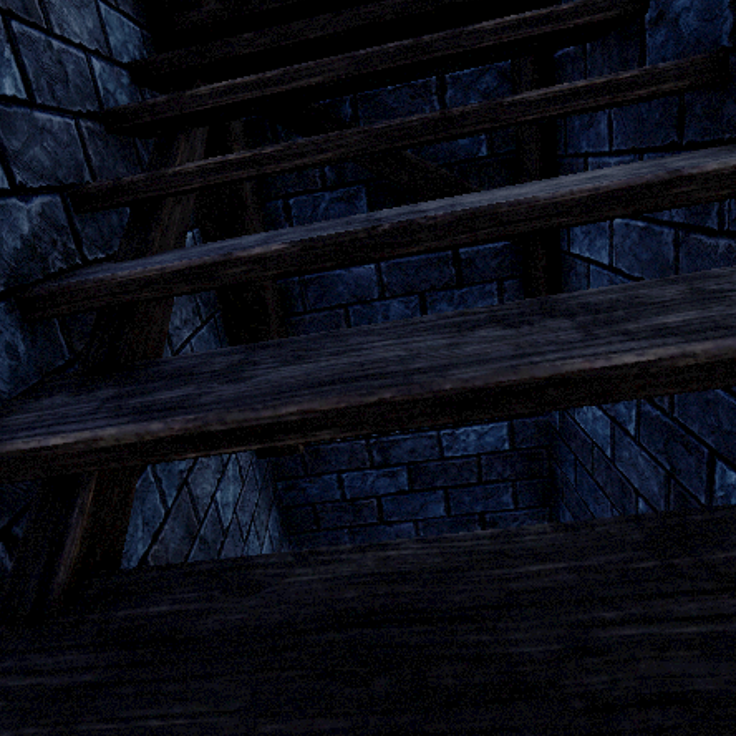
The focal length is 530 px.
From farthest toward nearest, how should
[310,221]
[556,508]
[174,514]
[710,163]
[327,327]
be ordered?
[556,508]
[327,327]
[310,221]
[174,514]
[710,163]

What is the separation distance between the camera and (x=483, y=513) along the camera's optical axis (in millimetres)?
3095

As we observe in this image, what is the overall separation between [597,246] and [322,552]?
64.5 inches

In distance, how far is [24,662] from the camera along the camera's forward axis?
63cm

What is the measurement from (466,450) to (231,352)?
85.2 inches

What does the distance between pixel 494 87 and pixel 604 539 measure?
216 centimetres

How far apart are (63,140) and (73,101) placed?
156 mm

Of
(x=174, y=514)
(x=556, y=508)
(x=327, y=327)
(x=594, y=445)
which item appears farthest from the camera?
(x=556, y=508)

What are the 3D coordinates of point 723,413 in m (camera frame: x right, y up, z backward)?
(0.87, -0.11, -1.42)

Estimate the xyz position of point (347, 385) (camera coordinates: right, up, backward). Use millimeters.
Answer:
(-33, -24, -747)

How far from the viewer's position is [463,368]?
29.2 inches

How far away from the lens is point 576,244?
2.16 m

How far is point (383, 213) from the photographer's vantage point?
1.18 metres

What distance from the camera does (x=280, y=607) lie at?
0.68 meters

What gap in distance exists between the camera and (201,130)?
1.82 metres

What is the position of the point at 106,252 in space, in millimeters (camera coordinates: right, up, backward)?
(-719, 317, -1379)

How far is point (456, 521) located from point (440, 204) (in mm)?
2352

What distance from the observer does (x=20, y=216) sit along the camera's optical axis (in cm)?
103

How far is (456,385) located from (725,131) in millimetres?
1003

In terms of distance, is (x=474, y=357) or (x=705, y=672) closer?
(x=705, y=672)

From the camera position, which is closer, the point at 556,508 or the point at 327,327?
the point at 327,327

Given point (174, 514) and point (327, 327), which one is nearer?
point (174, 514)

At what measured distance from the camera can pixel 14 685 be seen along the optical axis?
60cm
